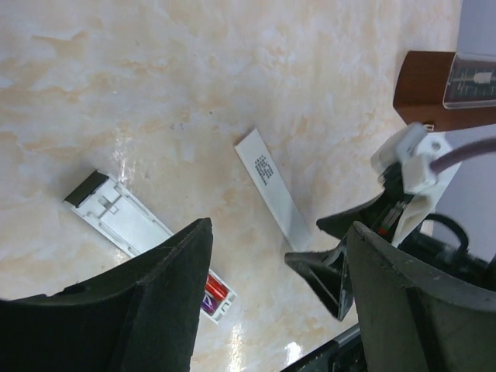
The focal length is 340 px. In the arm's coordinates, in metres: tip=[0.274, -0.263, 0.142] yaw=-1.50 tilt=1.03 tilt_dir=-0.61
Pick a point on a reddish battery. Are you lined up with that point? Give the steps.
Reddish battery: pixel (215, 287)
Spot straight below the gripper: (146, 195)
Offset right in the picture ≈ 0.043 m
Offset up in the picture ≈ -0.076 m
Picture right, in the arm's axes = (cos(yaw), sin(yaw)) = (cos(-1.50), sin(-1.50)) = (0.071, -0.997)
Picture up, in the arm's axes = (-sin(yaw), cos(yaw)) = (0.997, 0.071)
Move = offset right × picture right + offset up × picture up = 0.043 × (0.071, -0.997) + (-0.076) × (0.997, 0.071) = (-0.073, -0.048) m
Target = tip + move = (0.274, -0.263) + (-0.073, -0.048) = (0.201, -0.311) m
Length of the move = √((-0.073)² + (-0.048)²) = 0.087 m
Lined up (within 0.02 m)? 0.087 ≥ 0.02, so no
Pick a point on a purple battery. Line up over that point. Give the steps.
Purple battery: pixel (210, 309)
Spot straight below the gripper: (146, 195)
Offset right in the picture ≈ 0.038 m
Offset up in the picture ≈ -0.094 m
Picture right, in the arm's axes = (cos(yaw), sin(yaw)) = (cos(-1.50), sin(-1.50)) = (0.071, -0.997)
Picture up, in the arm's axes = (-sin(yaw), cos(yaw)) = (0.997, 0.071)
Move = offset right × picture right + offset up × picture up = 0.038 × (0.071, -0.997) + (-0.094) × (0.997, 0.071) = (-0.091, -0.045) m
Target = tip + move = (0.274, -0.263) + (-0.091, -0.045) = (0.183, -0.308) m
Length of the move = √((-0.091)² + (-0.045)²) = 0.102 m
Lined up to begin with (within 0.02 m)? 0.102 ≥ 0.02, so no
